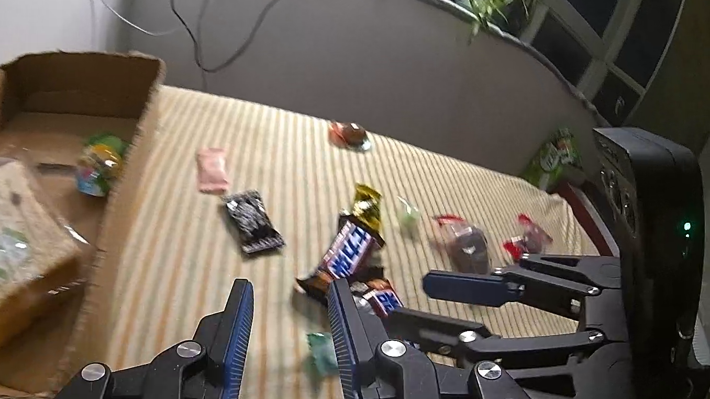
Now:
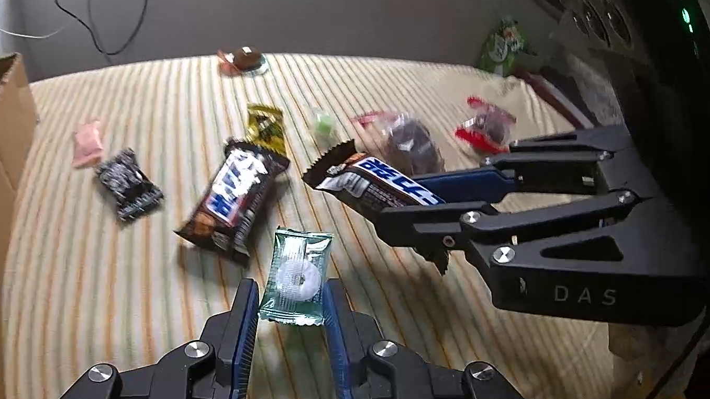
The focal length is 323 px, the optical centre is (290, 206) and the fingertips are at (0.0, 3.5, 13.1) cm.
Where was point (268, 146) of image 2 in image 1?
[368, 224]
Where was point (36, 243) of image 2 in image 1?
[158, 247]
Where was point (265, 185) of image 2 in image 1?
[369, 260]
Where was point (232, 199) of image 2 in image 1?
[347, 266]
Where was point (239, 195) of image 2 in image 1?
[352, 264]
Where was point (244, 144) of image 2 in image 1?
[353, 218]
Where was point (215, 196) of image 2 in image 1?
[335, 260]
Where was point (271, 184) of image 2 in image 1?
[370, 258]
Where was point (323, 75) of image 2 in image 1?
[411, 166]
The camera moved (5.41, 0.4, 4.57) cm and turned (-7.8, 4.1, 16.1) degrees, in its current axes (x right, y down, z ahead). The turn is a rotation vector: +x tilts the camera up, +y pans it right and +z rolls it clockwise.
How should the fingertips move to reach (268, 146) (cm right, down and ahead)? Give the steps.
Same point in image 1: (368, 224)
Lens distortion: small
Without the rotation = (368, 224) rotated by (7.8, -4.1, -16.1) degrees = (340, 162)
Shift in x = 340 - 268 = 72 px
Pixels from centre = 340 - 290 = 50 px
Depth = (focal length · move right - pixels from centre · move ahead) / shift = (323 · 5.41 - 50 · 4.57) / 72 = (1747.43 - 228.5) / 72 = 1518.93 / 72 = 21.1 cm
Right of the camera = (x - centre x) · depth / focal length = (268 - 290) · 21.1 / 323 = -1.4 cm
Down from the camera = (y - centre y) · depth / focal length = (146 - 206) · 21.1 / 323 = -3.9 cm
From the fingertips = (right, down, depth) - fingertips = (-1.4, -3.9, 21.1) - (0.0, 3.5, 13.1) = (-1.4, -7.4, 8.0) cm
Between the fingers? no
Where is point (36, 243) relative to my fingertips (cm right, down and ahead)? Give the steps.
Same point in image 1: (158, 247)
Lens distortion: too large to triangulate
Estimated depth ≈ 13.8 cm
Right of the camera ≈ -14.2 cm
Down from the camera ≈ 2.1 cm
From the fingertips = (right, down, depth) - fingertips = (-14.2, 2.1, 13.8) - (0.0, 3.5, 13.1) = (-14.2, -1.4, 0.7) cm
Between the fingers? no
